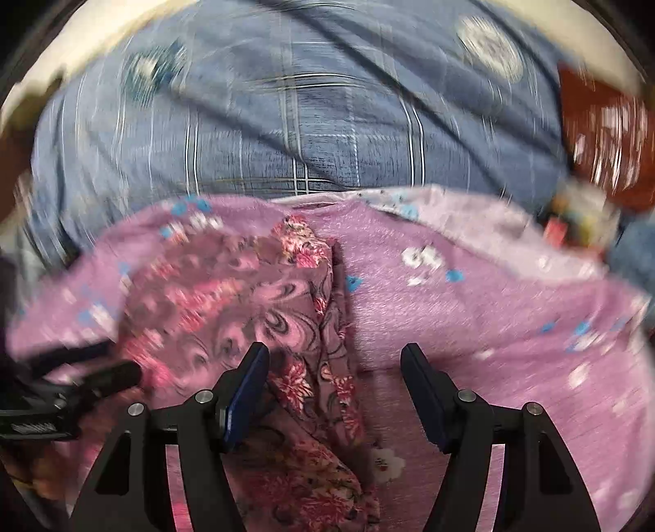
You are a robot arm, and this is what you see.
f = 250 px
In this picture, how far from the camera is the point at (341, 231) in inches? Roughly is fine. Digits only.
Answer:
10
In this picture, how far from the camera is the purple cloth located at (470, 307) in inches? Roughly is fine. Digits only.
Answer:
7
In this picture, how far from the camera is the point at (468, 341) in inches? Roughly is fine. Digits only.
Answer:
6
